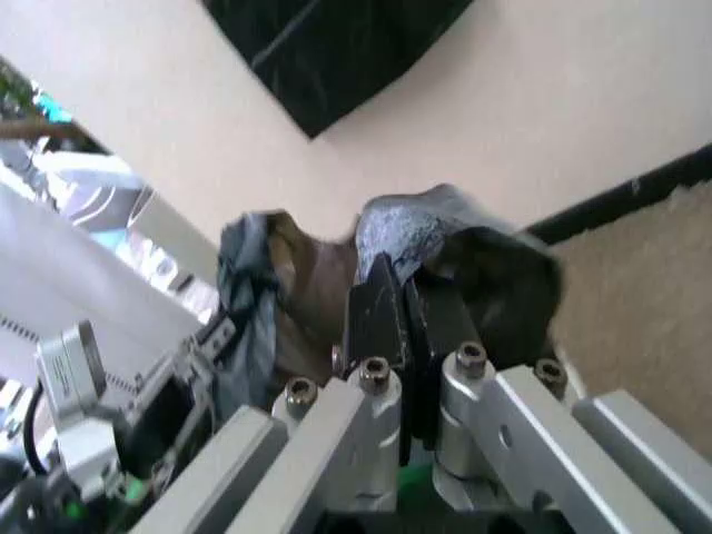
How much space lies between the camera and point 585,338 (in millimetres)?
574

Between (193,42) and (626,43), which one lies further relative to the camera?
(193,42)

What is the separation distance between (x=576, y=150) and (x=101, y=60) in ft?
2.533

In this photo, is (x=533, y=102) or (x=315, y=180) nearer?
(x=533, y=102)

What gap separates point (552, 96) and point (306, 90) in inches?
13.73

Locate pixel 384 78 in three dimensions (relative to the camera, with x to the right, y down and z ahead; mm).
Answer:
(42, -187, 480)

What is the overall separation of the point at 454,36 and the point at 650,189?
37.4cm

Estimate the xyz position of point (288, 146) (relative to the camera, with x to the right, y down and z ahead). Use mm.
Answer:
(-114, -160, 642)

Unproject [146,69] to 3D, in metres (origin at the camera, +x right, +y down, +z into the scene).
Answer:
(-0.340, -0.243, 0.591)

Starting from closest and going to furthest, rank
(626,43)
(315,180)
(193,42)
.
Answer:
(626,43), (193,42), (315,180)

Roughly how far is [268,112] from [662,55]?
554 millimetres

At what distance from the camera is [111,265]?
1.199m

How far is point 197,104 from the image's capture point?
0.617m

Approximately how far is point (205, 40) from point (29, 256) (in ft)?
2.903

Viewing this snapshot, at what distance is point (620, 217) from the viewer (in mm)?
606

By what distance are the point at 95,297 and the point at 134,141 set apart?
2.088 feet

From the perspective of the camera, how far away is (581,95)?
0.502 m

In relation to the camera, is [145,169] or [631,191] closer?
[631,191]

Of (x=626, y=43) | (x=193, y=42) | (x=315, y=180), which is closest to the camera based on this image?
(x=626, y=43)

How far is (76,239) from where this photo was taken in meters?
1.133

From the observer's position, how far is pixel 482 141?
1.880ft

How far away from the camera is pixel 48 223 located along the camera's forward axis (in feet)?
3.555

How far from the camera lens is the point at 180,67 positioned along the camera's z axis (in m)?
0.579
